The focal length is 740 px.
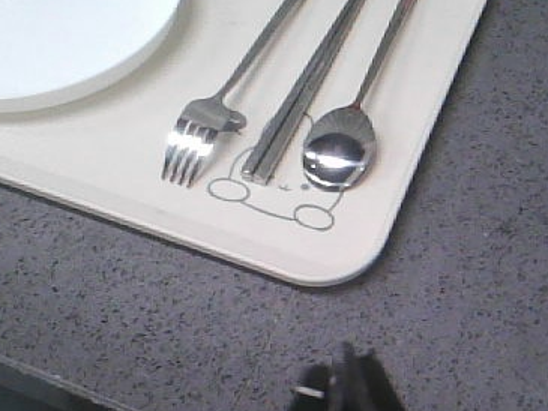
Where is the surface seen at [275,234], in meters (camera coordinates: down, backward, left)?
(0.014, -0.362, -0.001)

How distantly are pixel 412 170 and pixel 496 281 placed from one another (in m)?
0.07

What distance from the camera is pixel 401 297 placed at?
0.34 metres

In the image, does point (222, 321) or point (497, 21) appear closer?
point (222, 321)

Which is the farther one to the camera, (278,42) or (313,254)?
(278,42)

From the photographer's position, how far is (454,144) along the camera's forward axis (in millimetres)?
392

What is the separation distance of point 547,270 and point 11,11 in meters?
0.34

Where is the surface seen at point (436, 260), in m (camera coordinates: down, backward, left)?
(0.026, -0.350, -0.078)

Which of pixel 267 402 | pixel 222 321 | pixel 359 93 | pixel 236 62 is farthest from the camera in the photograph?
pixel 236 62

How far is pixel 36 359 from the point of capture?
0.33 meters

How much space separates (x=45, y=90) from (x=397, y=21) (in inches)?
8.08

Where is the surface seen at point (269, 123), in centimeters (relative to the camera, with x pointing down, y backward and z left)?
(-4.5, -40.5, 0.2)

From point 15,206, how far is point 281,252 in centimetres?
13.6

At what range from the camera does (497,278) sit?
34.2cm

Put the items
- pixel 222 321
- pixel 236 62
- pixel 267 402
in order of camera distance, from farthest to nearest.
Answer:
pixel 236 62 > pixel 222 321 > pixel 267 402

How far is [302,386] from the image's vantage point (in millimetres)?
103

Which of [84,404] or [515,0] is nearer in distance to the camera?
[84,404]

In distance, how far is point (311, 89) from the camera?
1.372 feet

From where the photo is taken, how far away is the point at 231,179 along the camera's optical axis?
384 mm

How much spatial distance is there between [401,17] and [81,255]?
0.24m

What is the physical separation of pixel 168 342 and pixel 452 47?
24.0 cm

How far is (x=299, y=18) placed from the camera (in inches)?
17.97

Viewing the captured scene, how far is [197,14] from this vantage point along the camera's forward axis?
46.0cm
